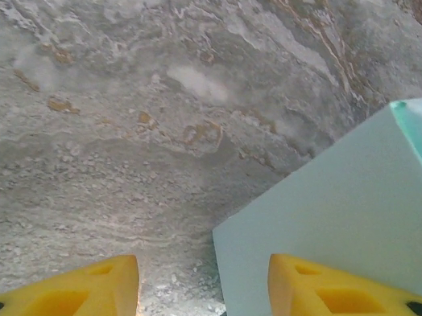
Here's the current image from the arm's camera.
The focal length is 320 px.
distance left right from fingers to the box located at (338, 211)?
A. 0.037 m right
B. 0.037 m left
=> A.
